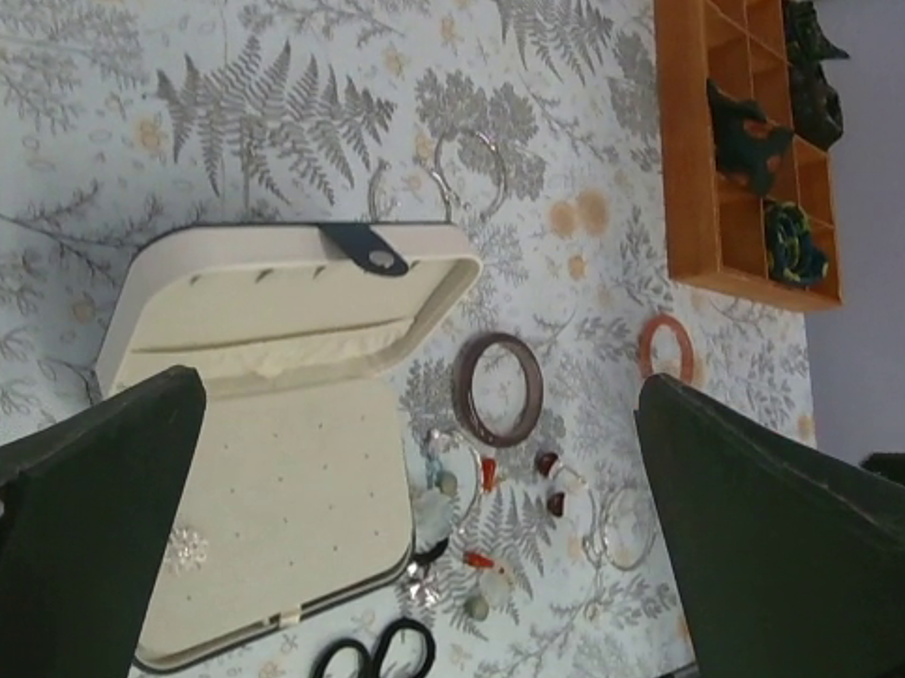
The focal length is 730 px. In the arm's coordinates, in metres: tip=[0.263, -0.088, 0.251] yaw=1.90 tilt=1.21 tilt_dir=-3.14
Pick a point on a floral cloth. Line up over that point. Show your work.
Floral cloth: pixel (171, 29)
Going straight down, the gripper lands at: (70, 418)
Gap right in the image ≈ 0.029 m
Gap up in the image ≈ 0.205 m
Image right, in the arm's axes = (cos(yaw), sin(yaw)) = (cos(1.90), sin(1.90)) = (-0.323, 0.946)
Image up, in the arm's axes = (-sin(yaw), cos(yaw)) = (-0.946, -0.323)
Move = gap right × image right + gap up × image up = 0.029 × (-0.323, 0.946) + 0.205 × (-0.946, -0.323) = (-0.203, -0.039) m
New position = tip + move = (0.263, -0.088) + (-0.203, -0.039) = (0.060, -0.127) m
Distance to move = √((-0.203)² + (-0.039)²) = 0.207 m
Lined up already (within 0.02 m)? 0.207 ≥ 0.02, so no
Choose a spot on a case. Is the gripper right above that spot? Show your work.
Case: pixel (287, 317)
Going straight down, the gripper lands at: (70, 418)
Gap right in the image ≈ 0.067 m
Gap up in the image ≈ 0.045 m
Image right, in the arm's axes = (cos(yaw), sin(yaw)) = (cos(1.90), sin(1.90)) = (-0.323, 0.946)
Image up, in the arm's axes = (-sin(yaw), cos(yaw)) = (-0.946, -0.323)
Move = gap right × image right + gap up × image up = 0.067 × (-0.323, 0.946) + 0.045 × (-0.946, -0.323) = (-0.064, 0.049) m
New position = tip + move = (0.263, -0.088) + (-0.064, 0.049) = (0.199, -0.039) m
Distance to move = √((-0.064)² + 0.049²) = 0.081 m
Lined up (within 0.02 m)? 0.081 ≥ 0.02, so no
